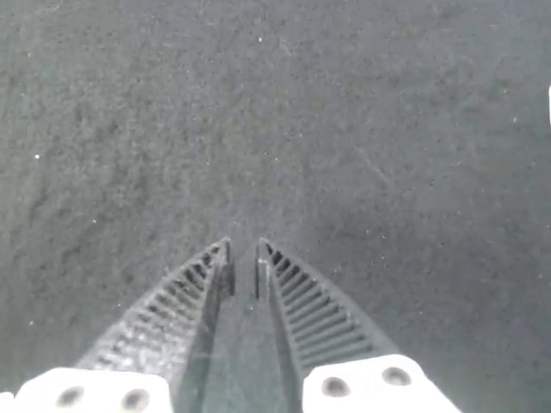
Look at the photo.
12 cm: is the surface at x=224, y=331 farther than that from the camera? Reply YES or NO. YES
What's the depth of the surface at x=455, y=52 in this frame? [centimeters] 17.9
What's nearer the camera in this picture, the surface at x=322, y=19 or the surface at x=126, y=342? surface at x=126, y=342
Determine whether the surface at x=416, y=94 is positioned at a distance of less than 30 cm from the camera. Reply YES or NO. YES
